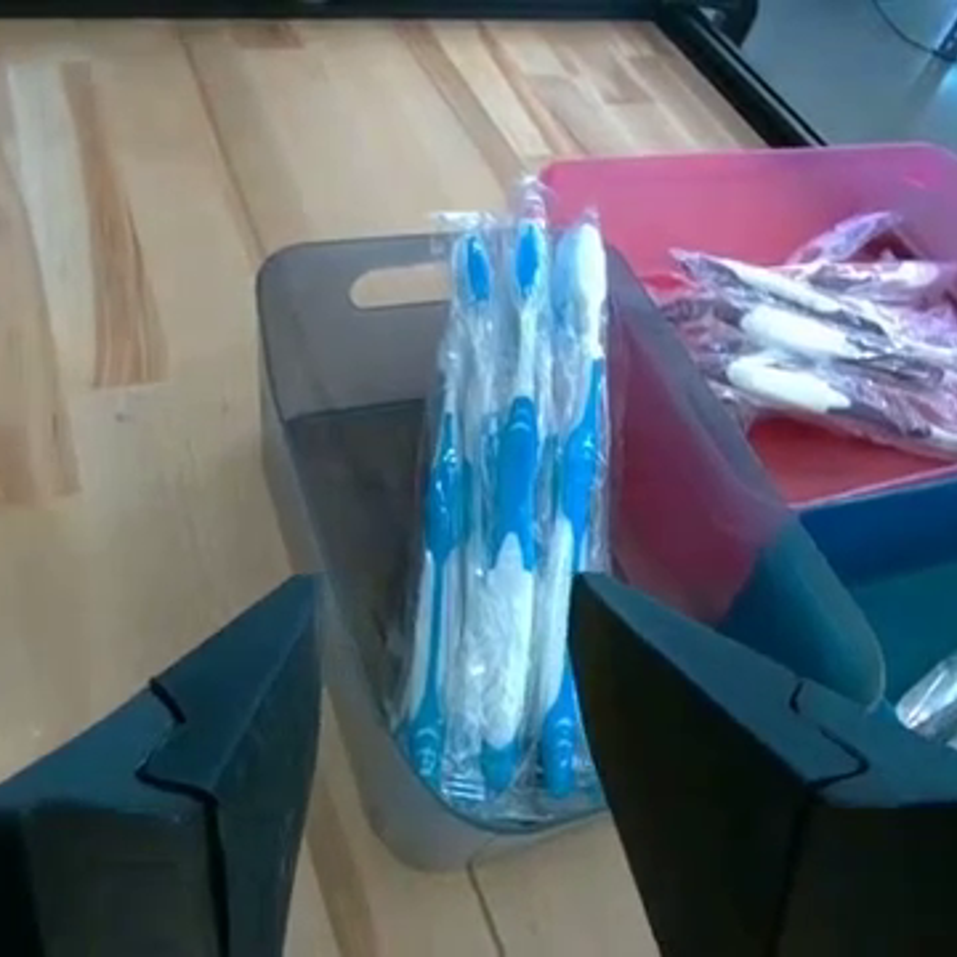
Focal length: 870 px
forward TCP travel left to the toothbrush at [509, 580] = 0.131m.
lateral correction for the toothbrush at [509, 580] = Right.
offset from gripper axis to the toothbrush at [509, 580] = Right: 0.025m; down: 0.063m.
